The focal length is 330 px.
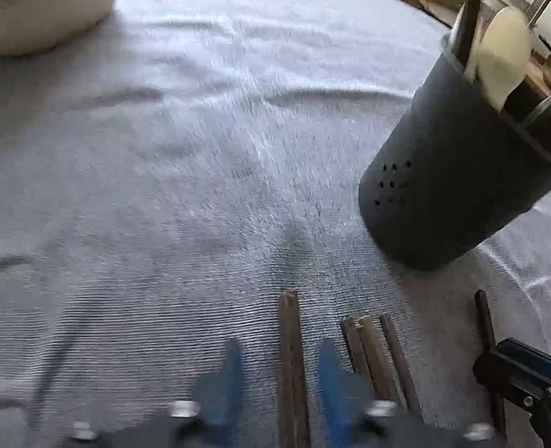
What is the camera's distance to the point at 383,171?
0.505ft

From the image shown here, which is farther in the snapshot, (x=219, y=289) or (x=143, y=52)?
(x=143, y=52)

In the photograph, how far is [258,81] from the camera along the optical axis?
22.2 cm

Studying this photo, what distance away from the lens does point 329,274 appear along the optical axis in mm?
156

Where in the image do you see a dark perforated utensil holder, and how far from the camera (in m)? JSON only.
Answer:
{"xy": [452, 177], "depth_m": 0.116}

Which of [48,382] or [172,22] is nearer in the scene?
[48,382]

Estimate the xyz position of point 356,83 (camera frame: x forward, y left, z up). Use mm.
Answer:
(247, -66, 118)

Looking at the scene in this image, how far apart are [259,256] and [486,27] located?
15.4 cm

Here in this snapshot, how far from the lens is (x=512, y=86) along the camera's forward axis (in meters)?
0.120

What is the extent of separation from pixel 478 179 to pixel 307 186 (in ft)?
0.310

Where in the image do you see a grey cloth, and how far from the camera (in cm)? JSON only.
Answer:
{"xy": [118, 166], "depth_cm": 16.5}

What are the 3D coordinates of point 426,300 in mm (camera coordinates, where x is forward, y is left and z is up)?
(160, -82, -40)

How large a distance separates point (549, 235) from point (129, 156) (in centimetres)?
33.7

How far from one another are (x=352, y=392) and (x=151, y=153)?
15.6cm

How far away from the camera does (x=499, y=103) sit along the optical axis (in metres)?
0.126

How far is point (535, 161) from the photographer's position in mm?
85

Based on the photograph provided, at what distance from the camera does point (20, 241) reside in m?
0.133

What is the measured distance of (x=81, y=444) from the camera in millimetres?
58

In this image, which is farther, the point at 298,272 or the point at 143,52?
the point at 143,52
